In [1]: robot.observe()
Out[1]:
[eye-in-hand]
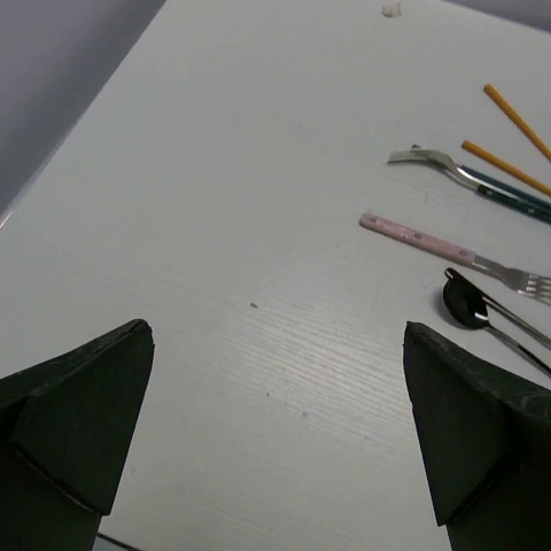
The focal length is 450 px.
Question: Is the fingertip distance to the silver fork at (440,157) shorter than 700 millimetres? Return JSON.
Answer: {"value": true}

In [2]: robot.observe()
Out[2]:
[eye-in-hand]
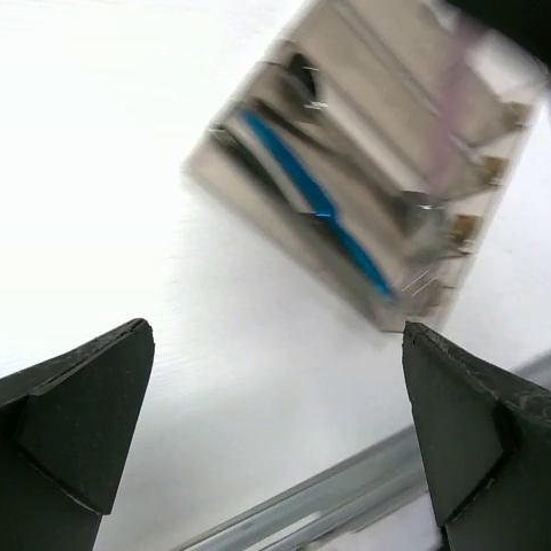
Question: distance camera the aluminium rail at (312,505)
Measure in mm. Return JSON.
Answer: {"value_mm": 364}

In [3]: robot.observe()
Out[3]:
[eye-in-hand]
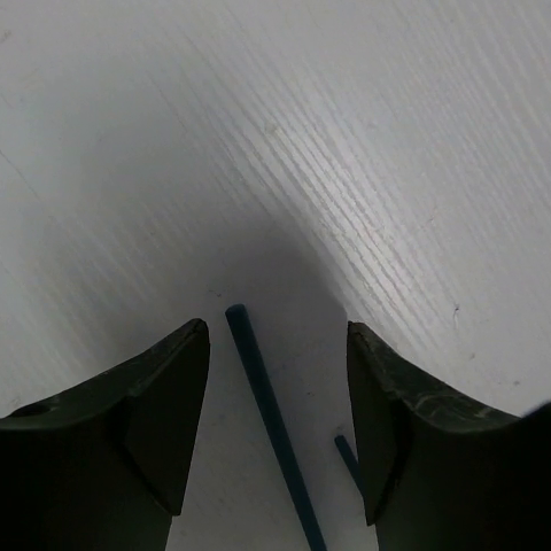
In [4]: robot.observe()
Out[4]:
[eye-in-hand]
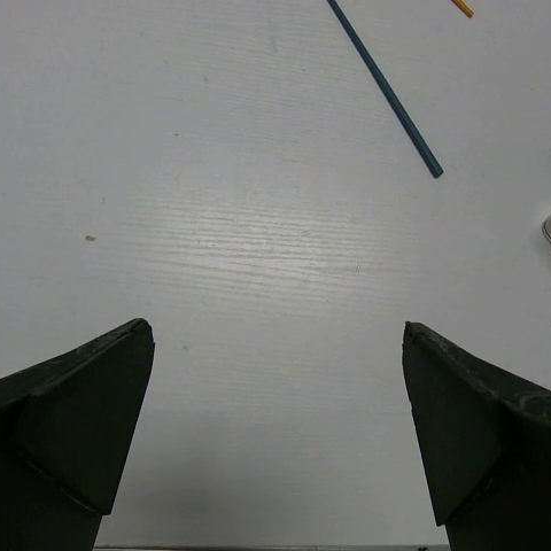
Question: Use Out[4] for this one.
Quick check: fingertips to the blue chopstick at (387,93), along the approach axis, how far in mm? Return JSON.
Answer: {"value_mm": 276}

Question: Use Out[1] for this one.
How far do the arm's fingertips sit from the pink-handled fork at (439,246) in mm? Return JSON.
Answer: {"value_mm": 326}

